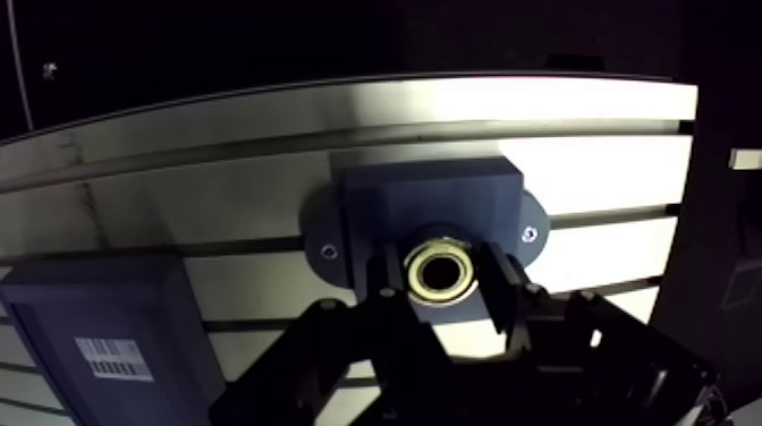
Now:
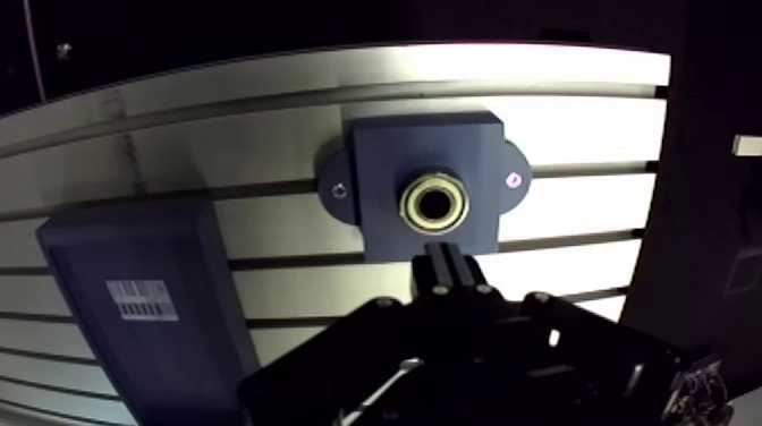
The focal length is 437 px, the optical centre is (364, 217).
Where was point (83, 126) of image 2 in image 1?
[40, 171]
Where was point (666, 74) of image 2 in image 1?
[692, 107]
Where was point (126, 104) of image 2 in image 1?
[83, 149]
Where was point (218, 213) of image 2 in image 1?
[189, 272]
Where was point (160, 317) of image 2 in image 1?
[134, 377]
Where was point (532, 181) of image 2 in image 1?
[550, 233]
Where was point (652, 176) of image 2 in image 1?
[673, 220]
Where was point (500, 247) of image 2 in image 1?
hidden
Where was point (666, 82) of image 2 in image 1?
[692, 116]
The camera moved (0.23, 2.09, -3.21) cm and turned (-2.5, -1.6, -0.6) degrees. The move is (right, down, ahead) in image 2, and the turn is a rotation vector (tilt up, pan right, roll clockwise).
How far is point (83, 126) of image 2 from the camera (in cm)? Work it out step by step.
In image 1: (40, 171)
Lens distortion: too large to triangulate
Depth by eye ≈ 22.5 cm
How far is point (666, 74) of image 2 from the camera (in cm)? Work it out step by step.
In image 1: (692, 107)
Lens distortion: too large to triangulate
Depth by eye ≈ 20.7 cm
